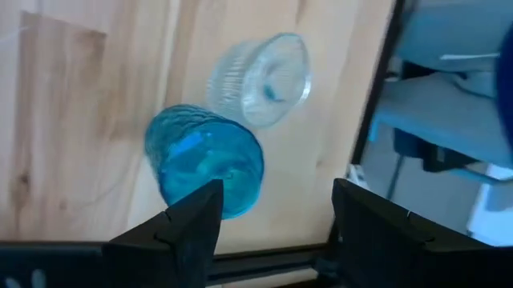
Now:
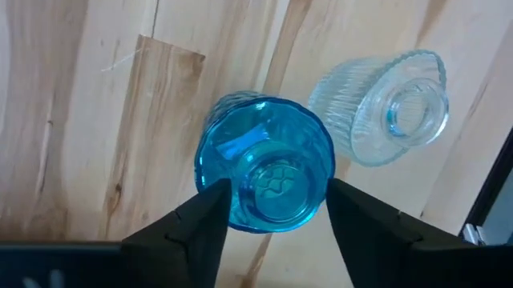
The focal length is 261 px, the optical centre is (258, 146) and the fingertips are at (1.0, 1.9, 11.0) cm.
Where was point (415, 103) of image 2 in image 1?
[286, 75]
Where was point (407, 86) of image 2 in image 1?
[278, 62]
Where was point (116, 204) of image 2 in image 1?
[24, 197]
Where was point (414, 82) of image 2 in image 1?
[282, 58]
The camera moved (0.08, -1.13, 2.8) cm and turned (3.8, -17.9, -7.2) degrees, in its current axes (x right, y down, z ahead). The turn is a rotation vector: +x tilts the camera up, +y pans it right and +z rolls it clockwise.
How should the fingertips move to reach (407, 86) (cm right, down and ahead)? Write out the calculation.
Same point in image 1: (278, 62)
Lens distortion: small, but the point shifts too little to triangulate reliably
Depth ≈ 12.5 cm
Right of the camera = (x - centre x) * depth / focal length = (407 - 258) * 12.5 / 261 = 7.1 cm
Down from the camera = (y - centre y) * depth / focal length = (86 - 146) * 12.5 / 261 = -2.9 cm
From the fingertips = (right, down, depth) - fingertips = (7.1, -2.9, 12.5) - (1.0, 1.9, 11.0) = (6.1, -4.8, 1.5) cm
Would closing now pinch that exact spot? no
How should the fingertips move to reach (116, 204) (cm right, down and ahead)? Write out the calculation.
Same point in image 1: (24, 197)
Lens distortion: small, but the point shifts too little to triangulate reliably
Depth ≈ 19.1 cm
Right of the camera = (x - centre x) * depth / focal length = (116 - 258) * 19.1 / 261 = -10.4 cm
Down from the camera = (y - centre y) * depth / focal length = (204 - 146) * 19.1 / 261 = 4.2 cm
From the fingertips = (right, down, depth) - fingertips = (-10.4, 4.2, 19.1) - (1.0, 1.9, 11.0) = (-11.4, 2.3, 8.1) cm
Would closing now pinch that exact spot? no
